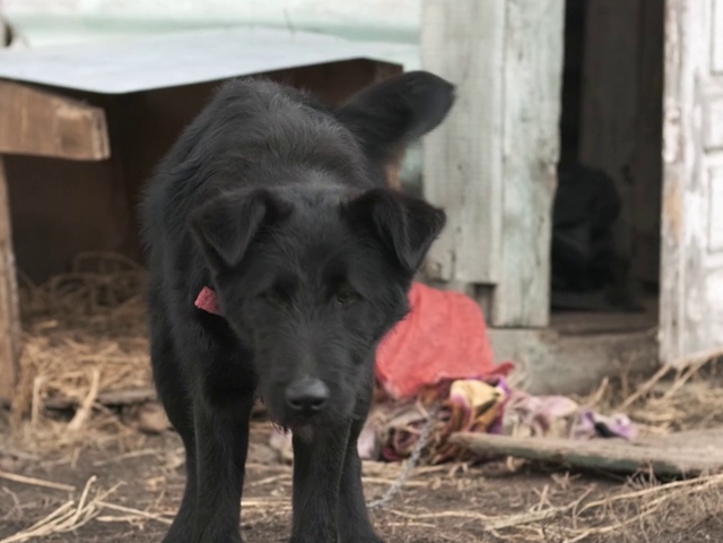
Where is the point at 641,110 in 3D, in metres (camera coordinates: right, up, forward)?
(1.79, 1.03, 9.32)

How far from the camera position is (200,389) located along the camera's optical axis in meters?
3.79

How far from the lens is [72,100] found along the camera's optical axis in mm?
6252

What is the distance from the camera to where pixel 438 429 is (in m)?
6.05

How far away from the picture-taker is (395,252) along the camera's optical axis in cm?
348

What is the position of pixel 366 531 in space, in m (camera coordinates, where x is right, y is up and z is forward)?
(0.02, -0.82, 4.56)

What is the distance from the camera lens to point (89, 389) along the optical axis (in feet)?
22.3

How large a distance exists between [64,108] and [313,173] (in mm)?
2537

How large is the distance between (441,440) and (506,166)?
4.48 ft

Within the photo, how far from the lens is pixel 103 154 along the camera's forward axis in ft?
19.7

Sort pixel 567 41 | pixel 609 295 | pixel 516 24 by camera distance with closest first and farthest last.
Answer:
pixel 516 24
pixel 609 295
pixel 567 41

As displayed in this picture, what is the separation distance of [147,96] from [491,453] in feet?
11.2

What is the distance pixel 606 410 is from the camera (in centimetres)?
678

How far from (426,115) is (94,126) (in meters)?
1.77

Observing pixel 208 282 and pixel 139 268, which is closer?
pixel 208 282

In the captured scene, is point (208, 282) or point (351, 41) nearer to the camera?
point (208, 282)

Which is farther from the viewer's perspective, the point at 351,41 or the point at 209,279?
the point at 351,41

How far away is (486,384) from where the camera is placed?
245 inches

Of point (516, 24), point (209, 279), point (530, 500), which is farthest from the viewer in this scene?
point (516, 24)

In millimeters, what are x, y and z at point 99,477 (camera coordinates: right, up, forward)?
(-1099, -866, 6059)

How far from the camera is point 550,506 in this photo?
530 centimetres

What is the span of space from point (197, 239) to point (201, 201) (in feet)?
1.41

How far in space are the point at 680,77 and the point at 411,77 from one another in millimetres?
2097
